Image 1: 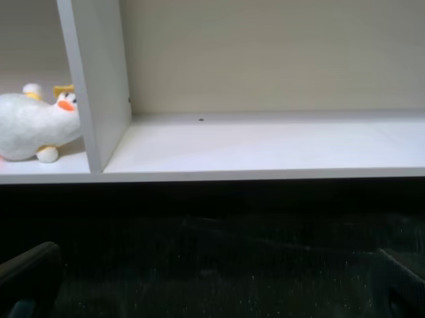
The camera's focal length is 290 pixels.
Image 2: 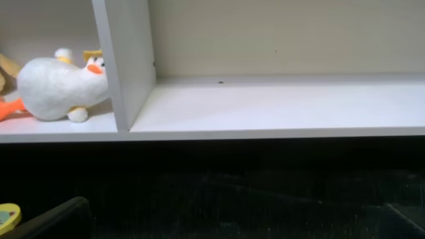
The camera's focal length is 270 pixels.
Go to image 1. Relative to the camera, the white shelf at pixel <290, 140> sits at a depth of 39.2 centimetres.
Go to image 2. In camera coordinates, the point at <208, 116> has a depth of 34.6 centimetres.
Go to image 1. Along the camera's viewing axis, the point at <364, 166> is 33.2 centimetres out.
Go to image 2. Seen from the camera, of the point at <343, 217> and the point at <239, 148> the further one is the point at <239, 148>.
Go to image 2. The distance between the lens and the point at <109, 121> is 33.8 centimetres.
